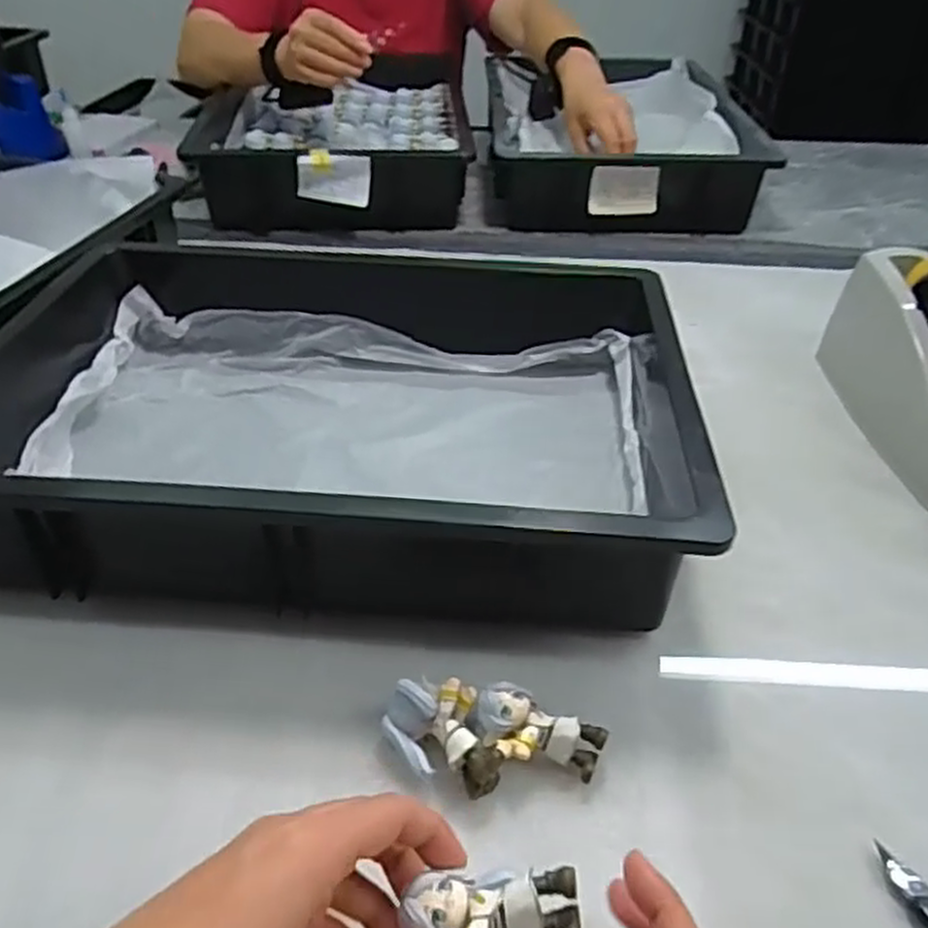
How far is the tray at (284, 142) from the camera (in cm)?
97.5
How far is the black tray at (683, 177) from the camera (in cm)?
97.8
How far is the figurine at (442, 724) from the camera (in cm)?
36.9
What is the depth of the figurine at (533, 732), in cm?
37.2
